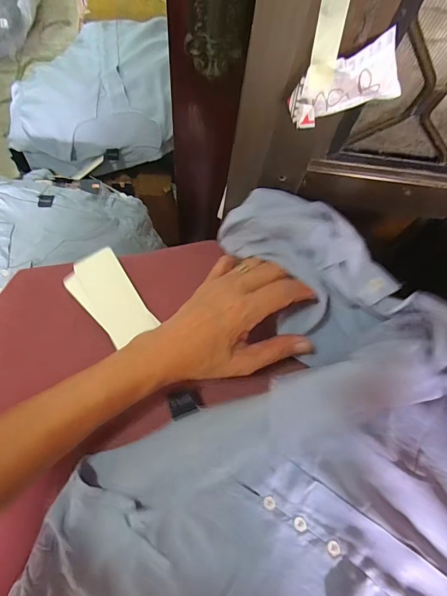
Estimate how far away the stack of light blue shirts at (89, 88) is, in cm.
75.7
